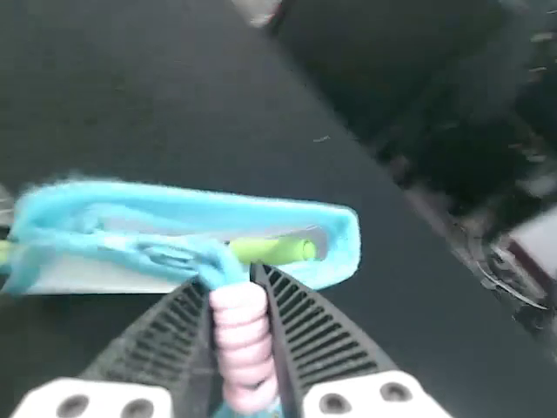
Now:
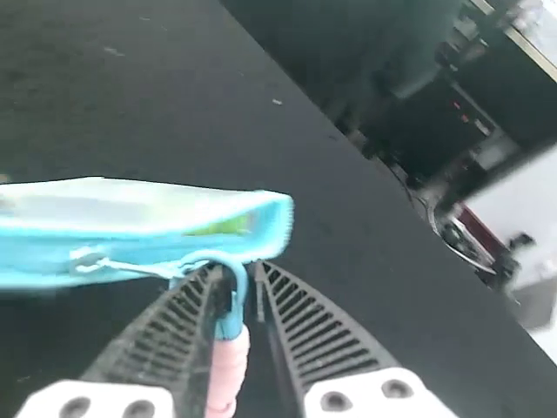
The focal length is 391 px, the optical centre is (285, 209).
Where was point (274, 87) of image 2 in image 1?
[323, 130]
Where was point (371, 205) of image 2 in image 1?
[414, 244]
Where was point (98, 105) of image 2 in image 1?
[169, 151]
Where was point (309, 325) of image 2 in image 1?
on the gripper
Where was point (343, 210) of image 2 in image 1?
[386, 248]
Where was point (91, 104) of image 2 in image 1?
[163, 151]
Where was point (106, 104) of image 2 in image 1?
[176, 150]
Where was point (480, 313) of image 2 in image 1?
[524, 357]
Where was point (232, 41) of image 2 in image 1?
[285, 88]
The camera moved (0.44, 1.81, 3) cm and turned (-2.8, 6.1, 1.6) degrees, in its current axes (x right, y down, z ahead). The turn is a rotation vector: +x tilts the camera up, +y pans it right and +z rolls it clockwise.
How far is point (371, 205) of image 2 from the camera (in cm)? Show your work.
In image 1: (414, 244)
Lens distortion: small
With the camera's turn undone = (414, 244) rotated by (2.8, -6.1, -1.6) degrees = (370, 221)
Shift in y = 221 - 205 = 16 px
Pixels from centre = 221 - 209 = 12 px
Depth = (focal length · move down - pixels from centre · move ahead) / shift = (391 · 1.81 - 12 · 3) / 16 = (707.71 - 36) / 16 = 671.71 / 16 = 42.0 cm
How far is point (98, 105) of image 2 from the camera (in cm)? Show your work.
In image 1: (169, 151)
Lens distortion: small
With the camera's turn undone = (169, 151) rotated by (2.8, -6.1, -1.6) degrees = (119, 133)
Shift in y = 133 - 105 = 28 px
Pixels from centre = 133 - 209 = -76 px
Depth = (focal length · move down - pixels from centre · move ahead) / shift = (391 · 1.81 - (-76) · 3) / 28 = (707.71 - (-228)) / 28 = 935.71 / 28 = 33.4 cm
